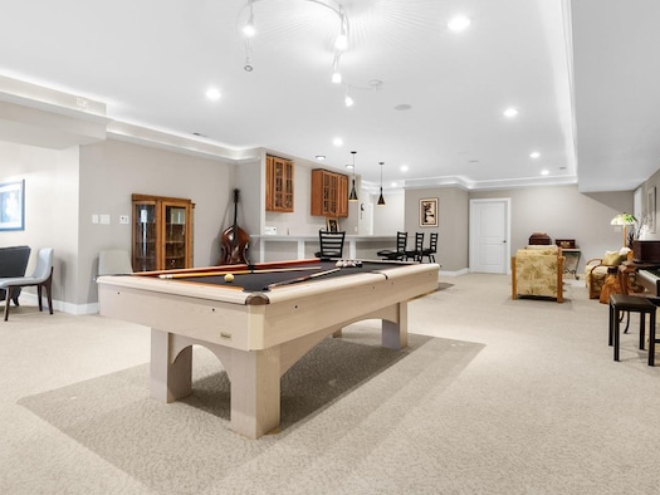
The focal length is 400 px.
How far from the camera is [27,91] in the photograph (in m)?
4.13

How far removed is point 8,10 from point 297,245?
4439 millimetres

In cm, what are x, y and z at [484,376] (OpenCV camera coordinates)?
(111, 92, 287)

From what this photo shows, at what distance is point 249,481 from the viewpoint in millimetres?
1657

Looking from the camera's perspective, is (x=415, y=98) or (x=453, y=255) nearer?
(x=415, y=98)

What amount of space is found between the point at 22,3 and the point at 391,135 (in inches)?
174

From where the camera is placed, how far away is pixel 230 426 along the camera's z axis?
2117mm

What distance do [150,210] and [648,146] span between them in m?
6.82

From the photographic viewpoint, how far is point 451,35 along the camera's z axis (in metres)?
3.01

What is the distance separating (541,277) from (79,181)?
6.52m

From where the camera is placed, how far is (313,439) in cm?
200

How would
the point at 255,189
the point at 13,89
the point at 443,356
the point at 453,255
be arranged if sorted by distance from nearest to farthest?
the point at 443,356
the point at 13,89
the point at 255,189
the point at 453,255

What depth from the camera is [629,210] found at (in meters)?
9.54

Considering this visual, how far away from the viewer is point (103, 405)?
2.40m

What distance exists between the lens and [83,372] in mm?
2976

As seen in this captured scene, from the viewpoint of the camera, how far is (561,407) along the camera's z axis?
92.0 inches

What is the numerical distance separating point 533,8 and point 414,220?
8.08 meters

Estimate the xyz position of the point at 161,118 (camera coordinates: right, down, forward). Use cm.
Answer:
(-220, -169, 524)

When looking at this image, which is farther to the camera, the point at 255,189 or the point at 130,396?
the point at 255,189

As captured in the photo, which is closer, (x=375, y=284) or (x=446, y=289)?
(x=375, y=284)

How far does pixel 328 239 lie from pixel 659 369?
3872 millimetres

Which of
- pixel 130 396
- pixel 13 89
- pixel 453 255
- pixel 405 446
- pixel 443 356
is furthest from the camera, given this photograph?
pixel 453 255

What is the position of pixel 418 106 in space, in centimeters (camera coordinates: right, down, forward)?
(104, -166, 465)
